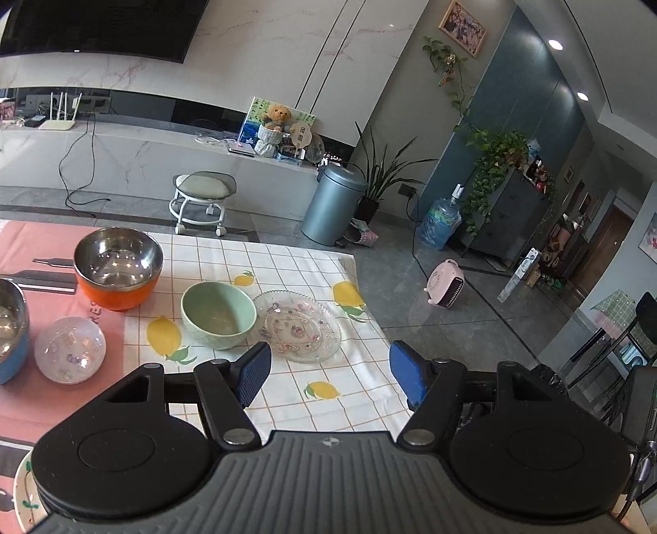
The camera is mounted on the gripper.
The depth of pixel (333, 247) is 5.3 feet.
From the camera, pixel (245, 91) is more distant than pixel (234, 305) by 3.2 feet.
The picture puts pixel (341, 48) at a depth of 4.4 feet.
